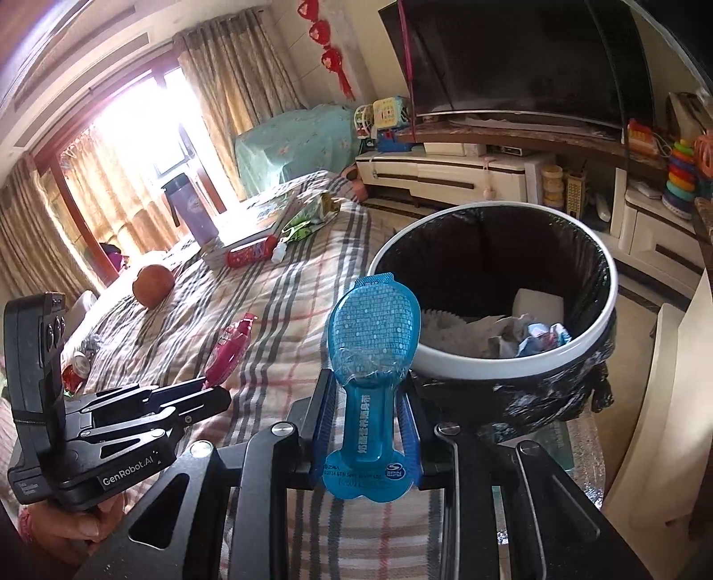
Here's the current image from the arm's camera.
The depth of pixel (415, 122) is 1224mm.
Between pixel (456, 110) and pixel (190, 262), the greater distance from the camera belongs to pixel (456, 110).
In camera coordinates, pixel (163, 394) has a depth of 151mm.
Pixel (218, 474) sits 61mm from the camera.
